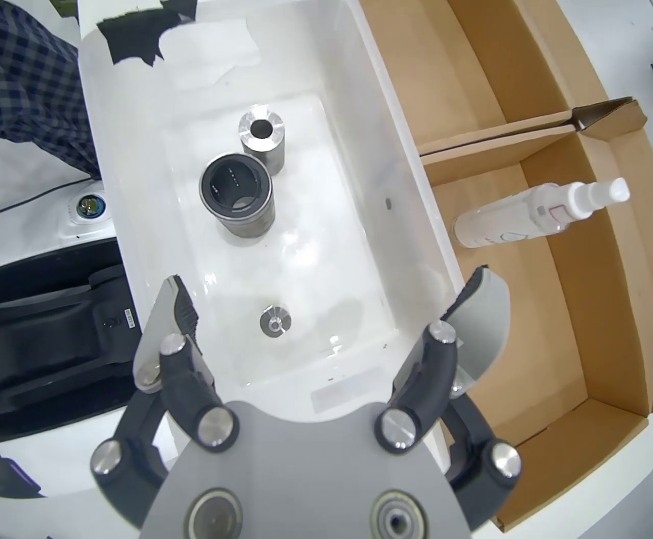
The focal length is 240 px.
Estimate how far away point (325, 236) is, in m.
0.248
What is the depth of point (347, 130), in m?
0.233
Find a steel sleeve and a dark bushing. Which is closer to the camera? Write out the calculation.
Steel sleeve: at (262, 136), depth ≈ 20.4 cm
Dark bushing: at (237, 197), depth ≈ 23.5 cm
Depths: 20.4 < 23.5
Answer: steel sleeve
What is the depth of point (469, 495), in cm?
5.6
